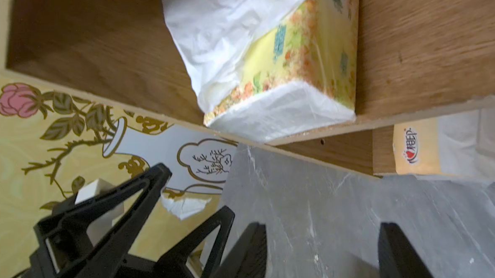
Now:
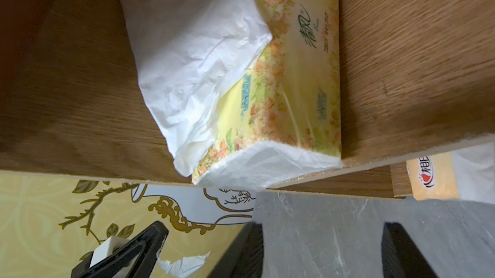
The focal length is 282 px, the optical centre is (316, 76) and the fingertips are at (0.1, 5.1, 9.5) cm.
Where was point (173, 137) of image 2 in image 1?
[198, 74]
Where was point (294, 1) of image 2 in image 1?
out of view
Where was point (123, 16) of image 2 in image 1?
out of view
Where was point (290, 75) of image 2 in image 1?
[321, 31]
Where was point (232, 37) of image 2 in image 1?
out of view
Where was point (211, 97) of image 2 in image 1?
[244, 40]
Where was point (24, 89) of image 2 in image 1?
[56, 4]
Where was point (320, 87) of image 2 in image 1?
[343, 48]
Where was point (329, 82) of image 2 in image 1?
[350, 46]
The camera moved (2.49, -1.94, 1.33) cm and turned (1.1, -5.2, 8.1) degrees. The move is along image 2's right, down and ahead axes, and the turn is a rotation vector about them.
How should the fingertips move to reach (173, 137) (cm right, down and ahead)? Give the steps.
In image 1: (198, 74)
Lens distortion: small
With the camera's turn undone = (198, 74) rotated by (-1.1, 5.2, -8.1) degrees = (228, 94)
Parallax in x = 228 − 173 = 55 px
Pixels from centre = 228 − 316 = -88 px
Depth = (focal length × move right − pixels from centre × move ahead) ÷ parallax = (282 × 2.49 − (-88) × 1.33) ÷ 55 = (702.18 − (-117.04)) ÷ 55 = 819.22 ÷ 55 = 14.9 cm
Right of the camera ≈ -7.6 cm
Down from the camera ≈ 3.0 cm
From the fingertips = (right, down, depth) − fingertips = (-7.6, 3.0, 14.9) − (0.1, 5.1, 9.5) = (-7.7, -2.1, 5.4) cm
Would the fingertips close on that exact spot? no
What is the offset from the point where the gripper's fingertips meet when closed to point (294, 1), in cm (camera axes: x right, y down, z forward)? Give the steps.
In image 1: out of view, so can't triangulate
Depth ≈ 15.4 cm
Right of the camera ≈ -1.2 cm
Down from the camera ≈ -3.9 cm
From the fingertips = (right, down, depth) − fingertips = (-1.2, -3.9, 15.4) − (0.1, 5.1, 9.5) = (-1.3, -9.0, 5.9) cm
Would the fingertips close on that exact spot? no
